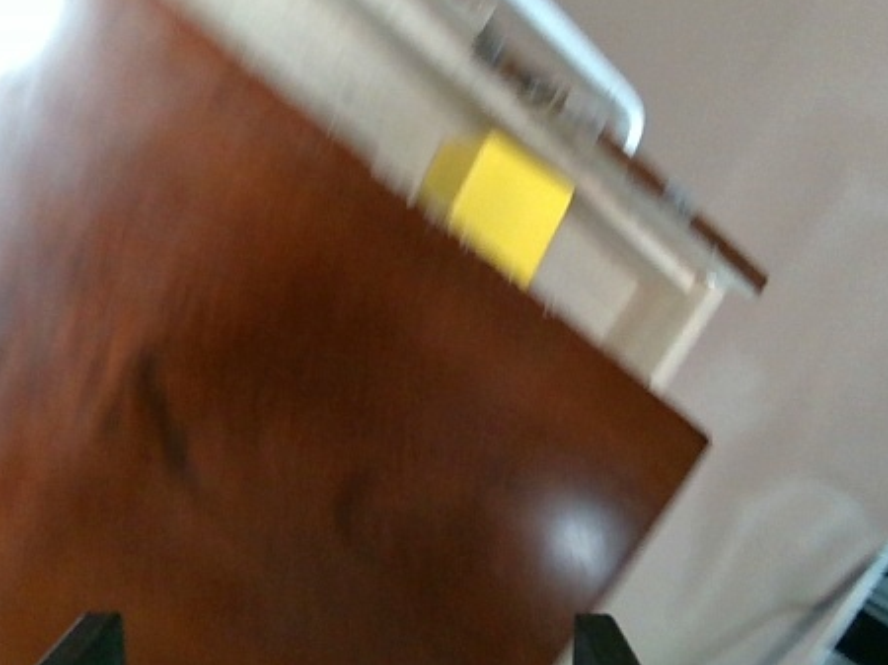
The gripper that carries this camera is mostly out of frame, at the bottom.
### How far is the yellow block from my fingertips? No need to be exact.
221 mm.

